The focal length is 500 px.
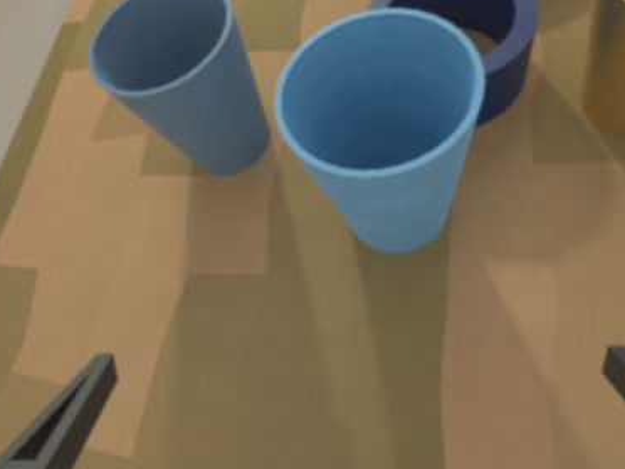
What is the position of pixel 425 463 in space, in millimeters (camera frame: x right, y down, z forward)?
(54, 110, 247)

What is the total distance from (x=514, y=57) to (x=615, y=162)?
0.273ft

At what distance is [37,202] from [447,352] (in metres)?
0.311

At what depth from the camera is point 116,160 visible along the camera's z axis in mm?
371

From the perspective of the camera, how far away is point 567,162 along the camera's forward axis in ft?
0.948

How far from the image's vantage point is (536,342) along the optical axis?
0.256 m

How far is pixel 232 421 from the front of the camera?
276 millimetres

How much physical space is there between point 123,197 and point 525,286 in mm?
269

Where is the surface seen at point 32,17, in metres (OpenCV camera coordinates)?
(-0.281, -0.218, 0.486)

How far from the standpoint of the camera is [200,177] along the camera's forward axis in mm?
346

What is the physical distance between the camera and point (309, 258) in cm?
30.3

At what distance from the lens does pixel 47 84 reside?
42.5cm

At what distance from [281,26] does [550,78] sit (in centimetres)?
20.1

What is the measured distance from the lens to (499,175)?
0.295m

